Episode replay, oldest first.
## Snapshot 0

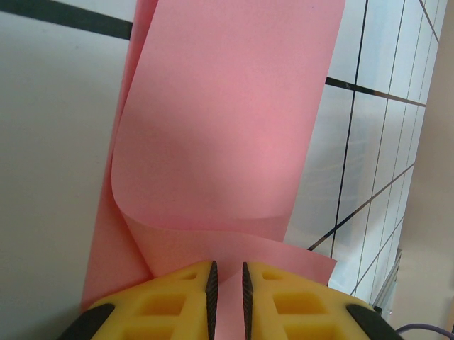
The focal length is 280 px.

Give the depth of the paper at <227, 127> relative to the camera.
Roughly 93 millimeters.
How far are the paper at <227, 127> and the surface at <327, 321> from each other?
approx 61 millimeters
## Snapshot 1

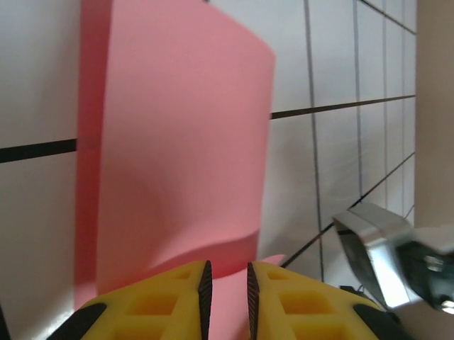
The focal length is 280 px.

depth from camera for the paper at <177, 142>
The depth is 121 millimeters.
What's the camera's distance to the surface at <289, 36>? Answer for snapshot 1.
182 millimeters or so.
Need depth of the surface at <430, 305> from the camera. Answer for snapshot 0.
About 584 millimeters.
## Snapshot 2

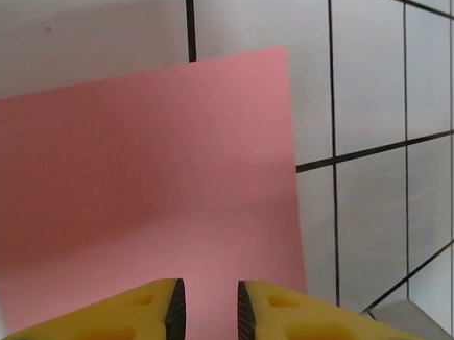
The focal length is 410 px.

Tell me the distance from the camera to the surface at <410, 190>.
About 310 millimeters from the camera.
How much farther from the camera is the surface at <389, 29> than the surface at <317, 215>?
Roughly 51 millimeters.
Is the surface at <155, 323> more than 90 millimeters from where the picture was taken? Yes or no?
No
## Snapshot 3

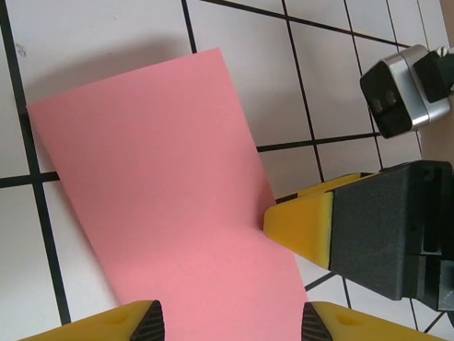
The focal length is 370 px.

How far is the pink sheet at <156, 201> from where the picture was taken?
Somewhere near 169 millimeters.
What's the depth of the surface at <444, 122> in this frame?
It's 190 millimeters away.
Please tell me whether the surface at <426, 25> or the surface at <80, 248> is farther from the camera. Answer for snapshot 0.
the surface at <426, 25>
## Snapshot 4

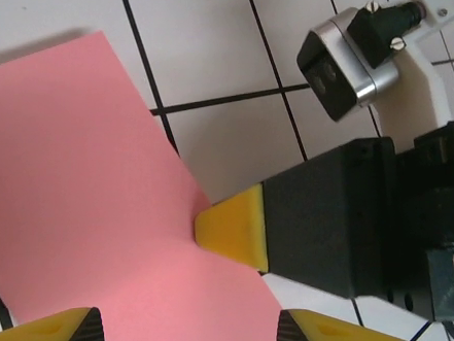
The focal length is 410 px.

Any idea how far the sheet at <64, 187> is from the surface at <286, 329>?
About 118 millimeters, straight-line.
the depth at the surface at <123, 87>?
The camera is 197 millimeters from the surface at <123, 87>.
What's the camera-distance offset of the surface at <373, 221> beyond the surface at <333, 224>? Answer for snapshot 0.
That's about 108 millimeters.
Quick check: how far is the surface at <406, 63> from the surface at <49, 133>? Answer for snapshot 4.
Around 153 millimeters, point to point.
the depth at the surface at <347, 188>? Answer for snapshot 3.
Close to 162 millimeters.
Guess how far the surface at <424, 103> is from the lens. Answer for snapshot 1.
That's 523 millimeters.
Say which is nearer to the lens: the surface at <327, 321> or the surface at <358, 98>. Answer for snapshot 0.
The surface at <327, 321> is closest.
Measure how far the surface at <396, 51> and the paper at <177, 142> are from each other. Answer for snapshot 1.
393 millimeters or so.
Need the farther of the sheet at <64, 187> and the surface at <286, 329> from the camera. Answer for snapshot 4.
I think the sheet at <64, 187>.
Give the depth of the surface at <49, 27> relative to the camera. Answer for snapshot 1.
Approximately 84 millimeters.
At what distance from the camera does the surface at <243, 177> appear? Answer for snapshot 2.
Its depth is about 176 millimeters.
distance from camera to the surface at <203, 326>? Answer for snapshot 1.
I'd estimate 74 millimeters.
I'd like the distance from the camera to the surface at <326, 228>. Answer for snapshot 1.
Somewhere near 238 millimeters.
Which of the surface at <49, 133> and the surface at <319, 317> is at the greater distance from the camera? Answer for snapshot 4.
The surface at <49, 133> is deeper.
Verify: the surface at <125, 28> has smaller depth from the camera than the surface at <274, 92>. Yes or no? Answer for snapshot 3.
Yes
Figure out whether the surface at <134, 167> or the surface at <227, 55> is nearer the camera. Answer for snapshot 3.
Pretty sure it's the surface at <134, 167>.
